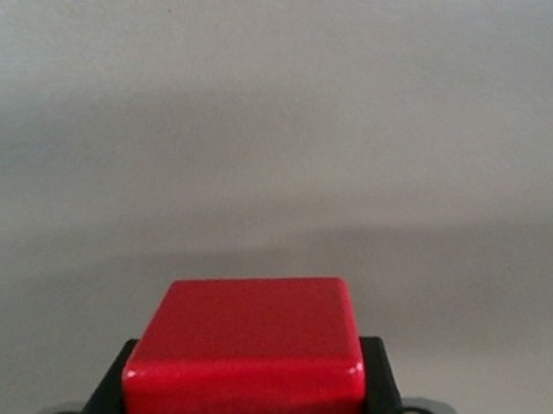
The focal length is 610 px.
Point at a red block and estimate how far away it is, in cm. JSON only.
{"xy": [245, 371], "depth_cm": 12.5}
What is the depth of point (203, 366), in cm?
12.6
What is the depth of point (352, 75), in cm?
20.7
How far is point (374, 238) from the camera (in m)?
0.217
